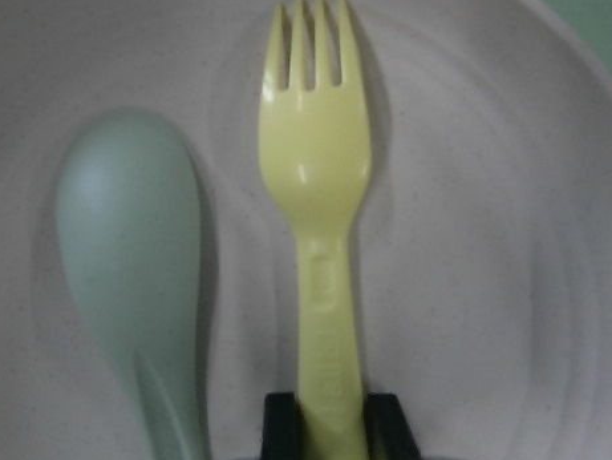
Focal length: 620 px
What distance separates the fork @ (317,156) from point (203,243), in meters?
Straight line: 0.037 meters.
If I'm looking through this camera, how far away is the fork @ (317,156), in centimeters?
Close to 14.8 centimeters.
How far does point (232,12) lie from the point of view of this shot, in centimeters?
Depth: 14.6 centimeters.
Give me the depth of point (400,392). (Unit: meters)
0.157 meters or so.
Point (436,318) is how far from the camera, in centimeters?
About 15.6 centimeters from the camera.
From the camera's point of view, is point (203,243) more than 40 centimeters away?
no
